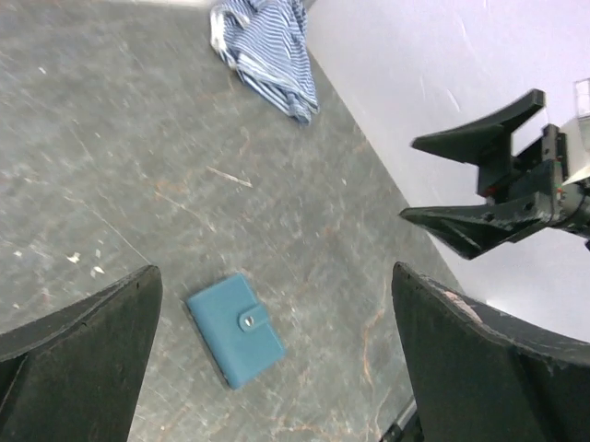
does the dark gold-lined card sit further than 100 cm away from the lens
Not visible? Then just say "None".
None
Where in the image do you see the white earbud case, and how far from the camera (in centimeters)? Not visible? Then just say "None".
None
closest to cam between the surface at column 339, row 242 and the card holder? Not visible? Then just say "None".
card holder
